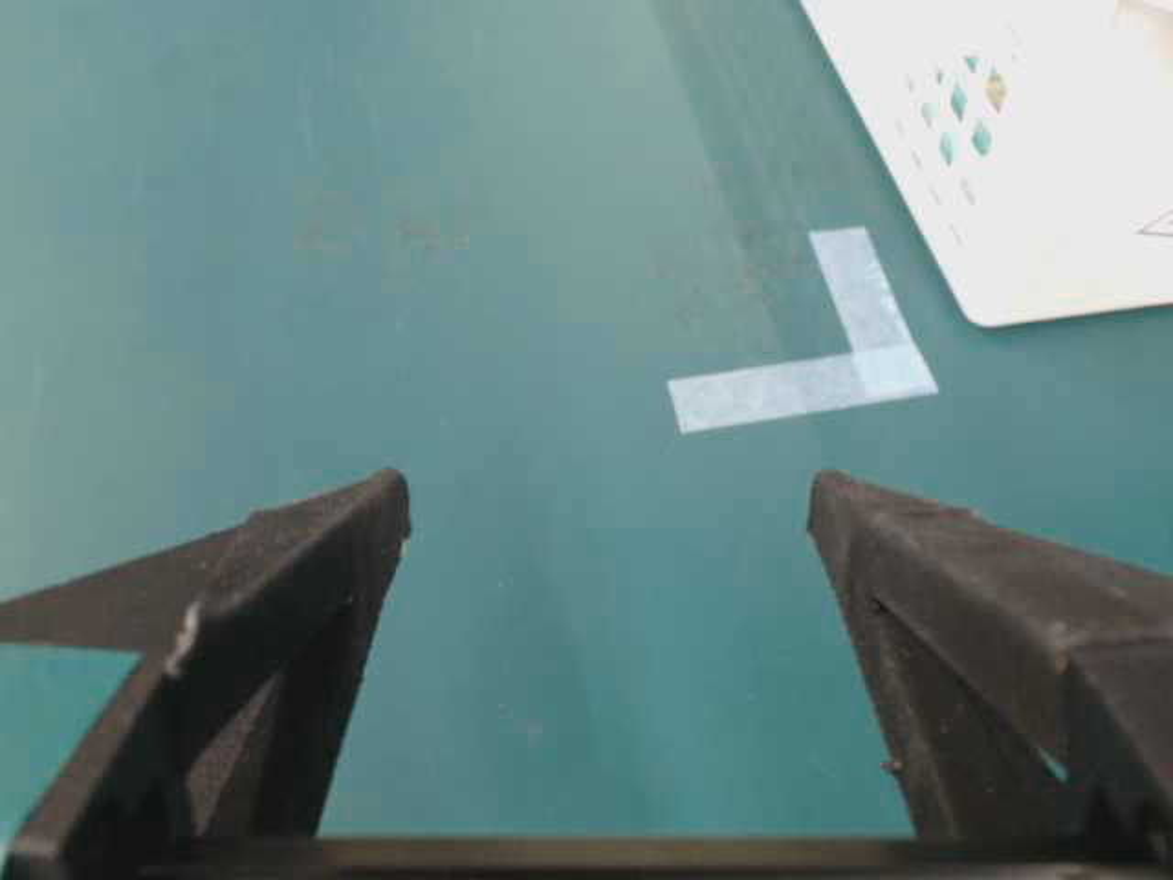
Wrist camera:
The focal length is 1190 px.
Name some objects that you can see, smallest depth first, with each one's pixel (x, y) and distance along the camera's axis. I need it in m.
1. white perforated plastic basket: [1029, 143]; 0.286 m
2. white tape: [884, 363]; 0.331 m

